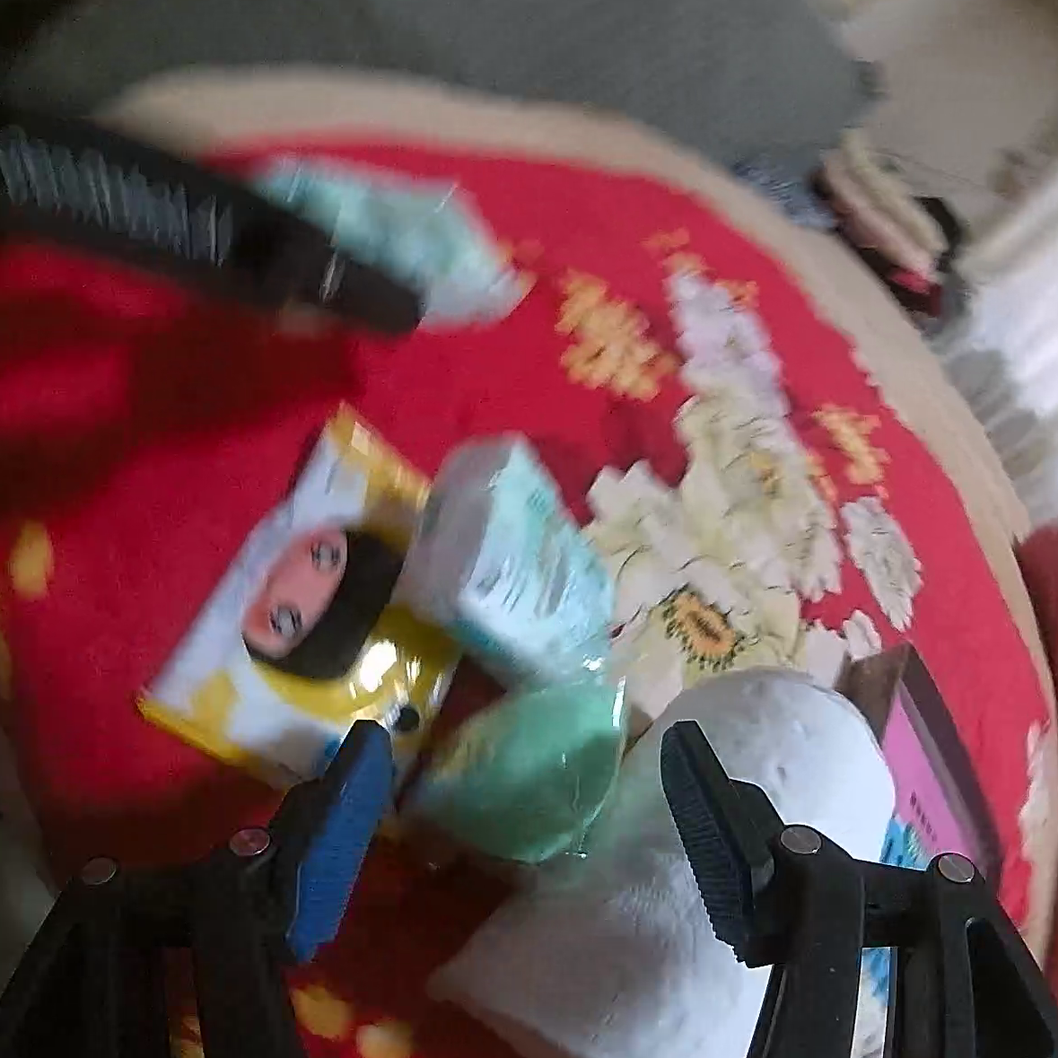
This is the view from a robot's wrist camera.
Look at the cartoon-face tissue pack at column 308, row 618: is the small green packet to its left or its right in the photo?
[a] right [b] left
a
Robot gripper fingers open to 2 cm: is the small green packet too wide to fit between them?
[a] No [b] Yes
b
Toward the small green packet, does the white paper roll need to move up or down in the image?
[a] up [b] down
a
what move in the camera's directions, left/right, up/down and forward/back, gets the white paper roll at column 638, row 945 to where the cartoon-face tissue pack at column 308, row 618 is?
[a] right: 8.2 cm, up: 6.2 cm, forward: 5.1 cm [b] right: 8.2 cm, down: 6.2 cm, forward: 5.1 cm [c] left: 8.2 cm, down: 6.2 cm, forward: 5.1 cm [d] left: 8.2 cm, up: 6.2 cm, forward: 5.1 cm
d
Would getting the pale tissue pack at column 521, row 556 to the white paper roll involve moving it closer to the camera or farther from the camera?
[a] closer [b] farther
a
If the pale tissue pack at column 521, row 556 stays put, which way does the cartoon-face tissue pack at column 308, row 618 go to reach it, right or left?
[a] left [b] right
b
